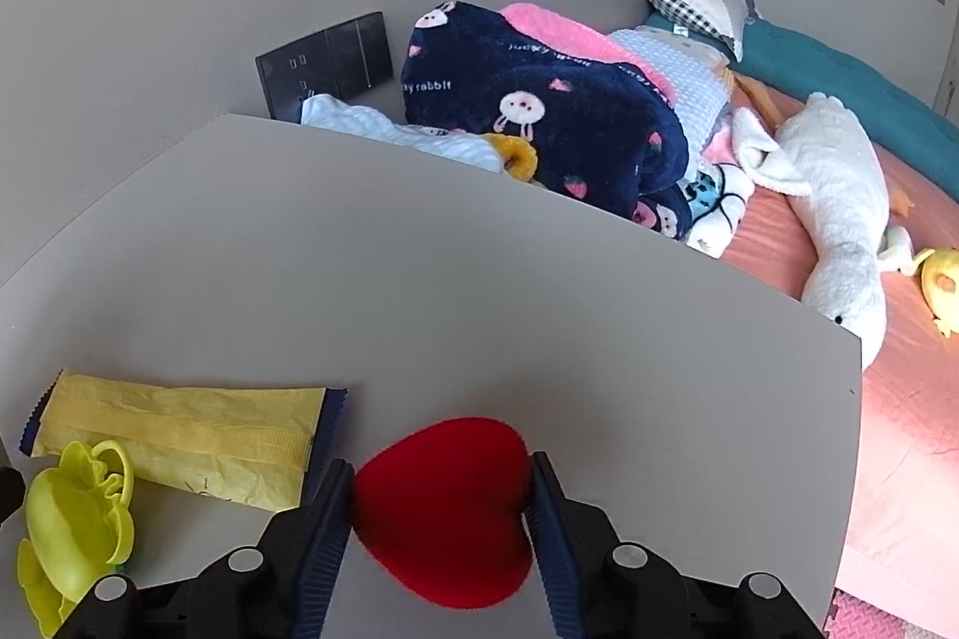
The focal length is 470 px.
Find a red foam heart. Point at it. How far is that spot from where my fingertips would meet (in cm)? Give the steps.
Where the fingertips would meet: pixel (443, 481), depth ≈ 12.9 cm
Red foam heart: pixel (439, 501), depth ≈ 10.2 cm
Forward = object depth - fingertip depth = 10.2 - 12.9 = -2.7 cm
Right of the fingertips ≈ -0.1 cm
Down from the fingertips ≈ -0.3 cm
Distance = √(forward² + right² + down²) = √((-2.7)² + (-0.1)² + (-0.3)²) = 2.7 cm
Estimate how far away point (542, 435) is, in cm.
15.3
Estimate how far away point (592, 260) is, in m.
0.201
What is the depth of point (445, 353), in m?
0.175
